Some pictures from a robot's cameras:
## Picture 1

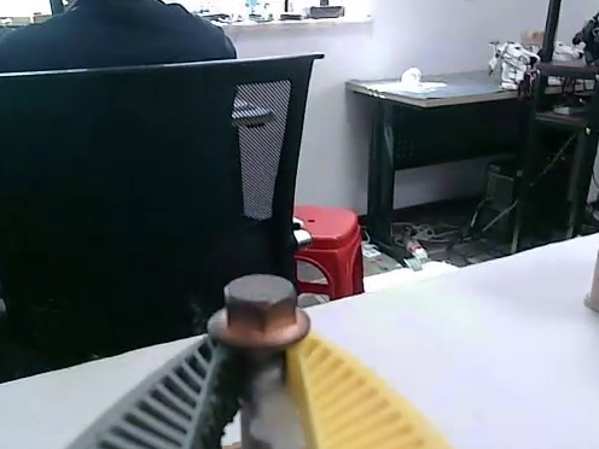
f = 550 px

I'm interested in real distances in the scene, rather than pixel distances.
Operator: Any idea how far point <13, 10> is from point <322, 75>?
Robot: 1.16 m
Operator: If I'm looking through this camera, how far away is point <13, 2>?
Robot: 1.74 m
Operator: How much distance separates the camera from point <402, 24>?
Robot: 2.33 m
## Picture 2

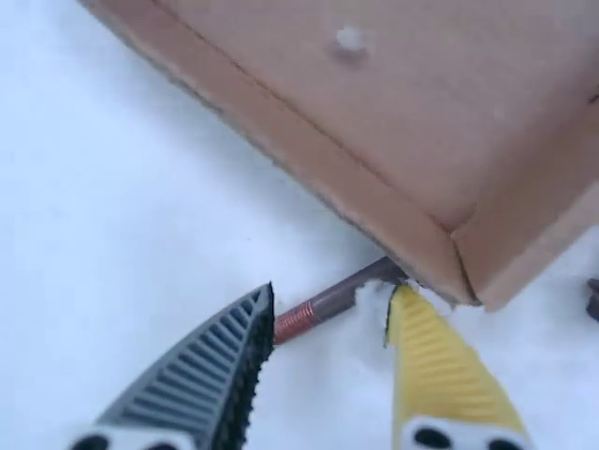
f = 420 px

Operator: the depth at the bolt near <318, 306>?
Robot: 0.15 m
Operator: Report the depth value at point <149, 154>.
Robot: 0.16 m
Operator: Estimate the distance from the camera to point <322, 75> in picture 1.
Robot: 2.27 m
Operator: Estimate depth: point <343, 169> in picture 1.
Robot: 2.45 m
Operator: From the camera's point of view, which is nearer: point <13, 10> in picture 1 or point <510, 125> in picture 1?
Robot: point <13, 10> in picture 1
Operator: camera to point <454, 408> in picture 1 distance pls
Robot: 0.41 m
